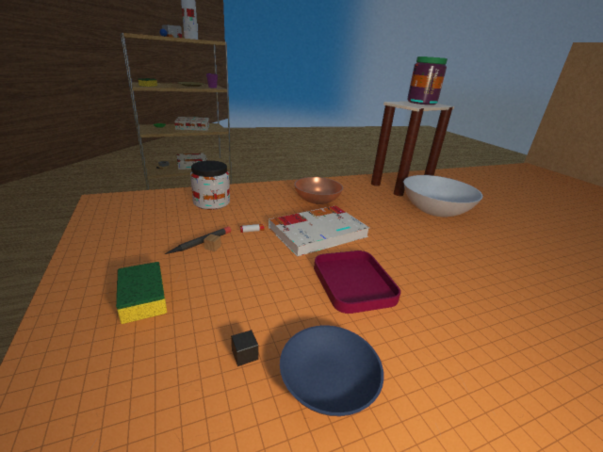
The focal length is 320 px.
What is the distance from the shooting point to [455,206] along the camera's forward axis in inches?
29.50

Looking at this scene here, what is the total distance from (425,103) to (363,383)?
77.9 centimetres

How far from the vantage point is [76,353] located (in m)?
0.389

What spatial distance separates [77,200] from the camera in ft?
7.612

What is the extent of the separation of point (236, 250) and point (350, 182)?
51.0cm

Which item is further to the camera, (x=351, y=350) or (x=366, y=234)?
(x=366, y=234)

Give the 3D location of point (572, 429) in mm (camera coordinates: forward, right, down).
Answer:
(348, 296, 223)

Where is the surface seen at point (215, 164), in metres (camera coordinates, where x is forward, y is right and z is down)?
(0.758, -0.205, -0.147)

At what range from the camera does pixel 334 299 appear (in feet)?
1.604

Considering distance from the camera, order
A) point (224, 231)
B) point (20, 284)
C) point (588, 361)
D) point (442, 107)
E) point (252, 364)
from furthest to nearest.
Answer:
point (20, 284), point (442, 107), point (224, 231), point (588, 361), point (252, 364)

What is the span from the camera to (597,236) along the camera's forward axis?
77.7 cm

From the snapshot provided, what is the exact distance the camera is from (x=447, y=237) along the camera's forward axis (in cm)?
71.9

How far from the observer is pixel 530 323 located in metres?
0.492

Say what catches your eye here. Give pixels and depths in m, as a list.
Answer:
- block (245, 347): 0.381 m
- sponge (139, 292): 0.444 m
- bowl (332, 370): 0.388 m
- book (317, 230): 0.660 m

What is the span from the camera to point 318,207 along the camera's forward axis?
2.674 ft

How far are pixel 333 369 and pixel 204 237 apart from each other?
0.361 m

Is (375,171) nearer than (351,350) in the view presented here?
No

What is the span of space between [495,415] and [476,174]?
99.7 centimetres
